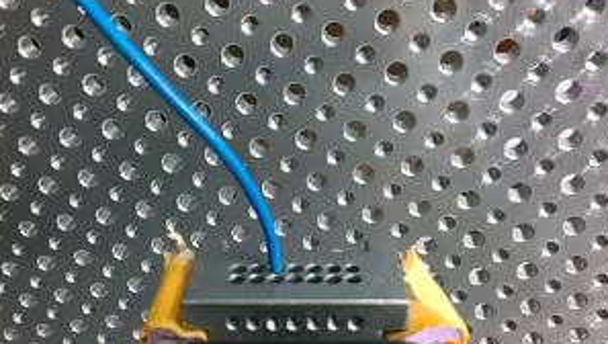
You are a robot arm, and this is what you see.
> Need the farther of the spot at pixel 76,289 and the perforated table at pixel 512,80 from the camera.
the spot at pixel 76,289
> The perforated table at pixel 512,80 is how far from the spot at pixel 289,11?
8.8 centimeters
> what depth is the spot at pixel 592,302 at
27.9 centimeters
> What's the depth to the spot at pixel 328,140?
25.3 centimeters
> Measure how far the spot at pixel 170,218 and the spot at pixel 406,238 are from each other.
10.6 centimeters
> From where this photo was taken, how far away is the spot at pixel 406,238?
27.2 centimeters
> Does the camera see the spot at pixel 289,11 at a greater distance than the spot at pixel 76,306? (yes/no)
no
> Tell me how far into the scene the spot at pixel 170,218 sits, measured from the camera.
27.8 centimeters
